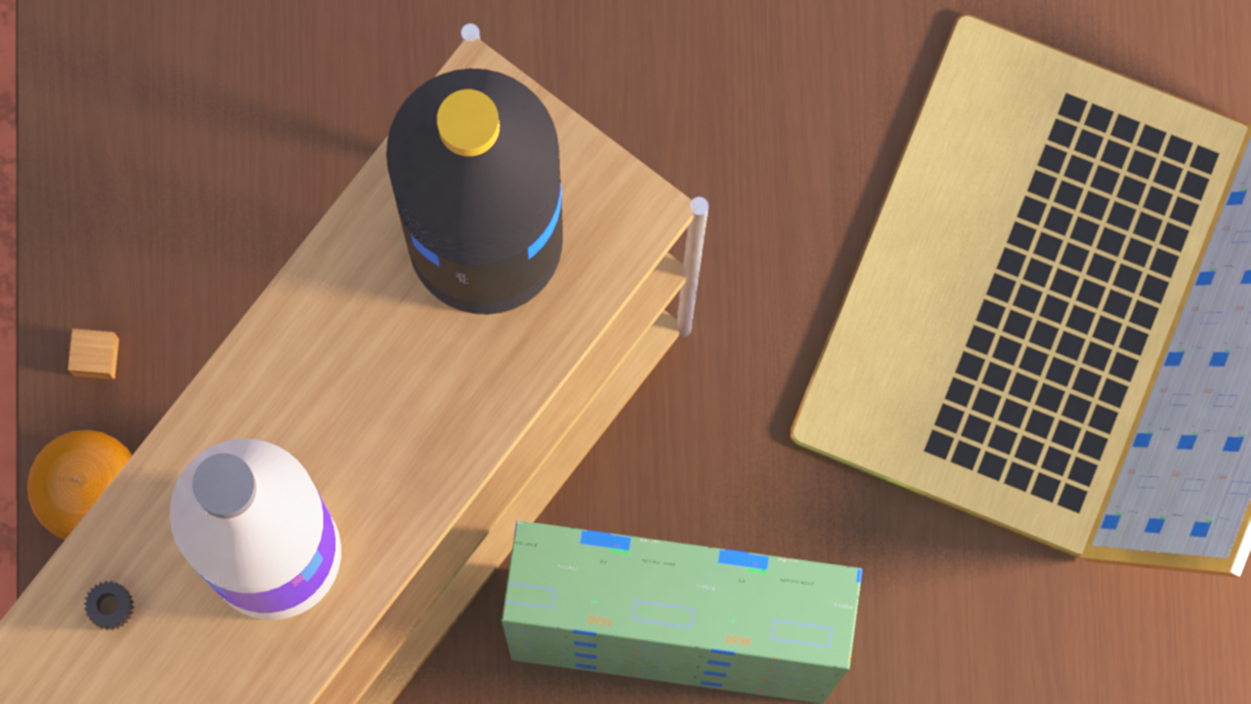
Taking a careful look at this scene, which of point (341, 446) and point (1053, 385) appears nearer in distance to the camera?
point (341, 446)

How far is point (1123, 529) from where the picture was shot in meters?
2.632

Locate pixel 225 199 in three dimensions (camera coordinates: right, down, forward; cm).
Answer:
(-26.9, -10.2, 271.6)

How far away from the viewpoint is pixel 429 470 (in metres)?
2.257

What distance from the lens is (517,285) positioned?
2.204 meters

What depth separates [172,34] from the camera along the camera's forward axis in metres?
2.733

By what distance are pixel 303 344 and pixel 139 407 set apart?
45.0cm

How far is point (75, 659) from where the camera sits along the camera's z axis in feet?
7.346

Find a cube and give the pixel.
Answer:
[93,354]

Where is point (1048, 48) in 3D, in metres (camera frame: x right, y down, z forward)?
(0.285, -0.205, 2.724)

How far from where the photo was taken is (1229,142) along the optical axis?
2714 mm

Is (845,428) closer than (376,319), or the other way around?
(376,319)

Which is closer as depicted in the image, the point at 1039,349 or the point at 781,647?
the point at 781,647

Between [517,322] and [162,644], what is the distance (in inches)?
10.53

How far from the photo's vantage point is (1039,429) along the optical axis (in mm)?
2682

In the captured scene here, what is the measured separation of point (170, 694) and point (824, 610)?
402mm

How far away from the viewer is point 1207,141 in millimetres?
2714

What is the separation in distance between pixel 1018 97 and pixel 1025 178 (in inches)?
2.20
